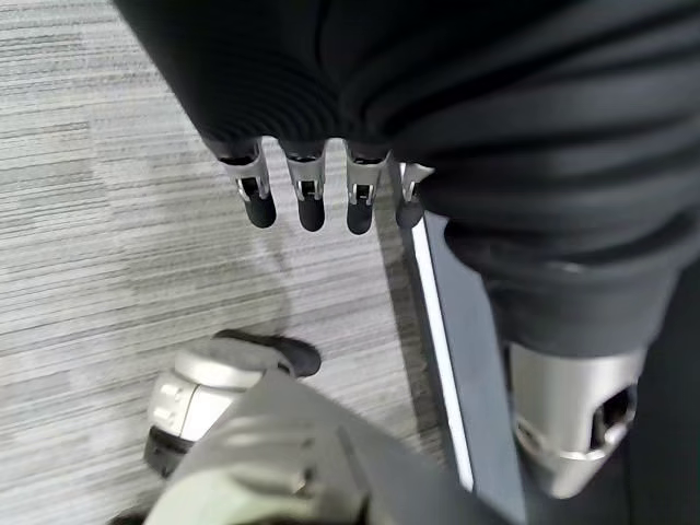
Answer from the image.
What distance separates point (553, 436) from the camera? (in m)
0.074 meters
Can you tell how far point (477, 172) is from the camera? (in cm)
5.5 centimeters
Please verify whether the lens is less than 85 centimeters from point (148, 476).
Yes
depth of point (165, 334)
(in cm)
55.7 centimeters
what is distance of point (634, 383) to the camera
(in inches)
2.6 inches
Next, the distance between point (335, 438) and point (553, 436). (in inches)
6.7 inches
